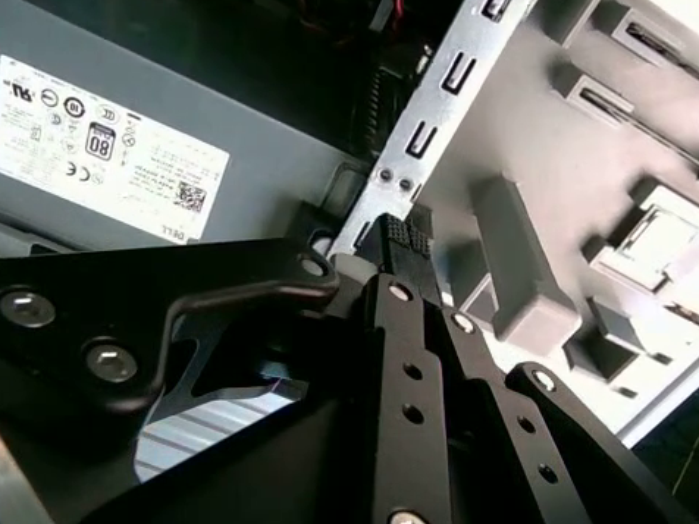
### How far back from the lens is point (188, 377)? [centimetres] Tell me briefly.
From the viewpoint of this photo, point (188, 377) is 9.8cm away.

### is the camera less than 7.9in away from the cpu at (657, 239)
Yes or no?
no

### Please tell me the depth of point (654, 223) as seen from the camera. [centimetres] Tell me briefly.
The z-distance from the camera to point (654, 223) is 35.6cm.

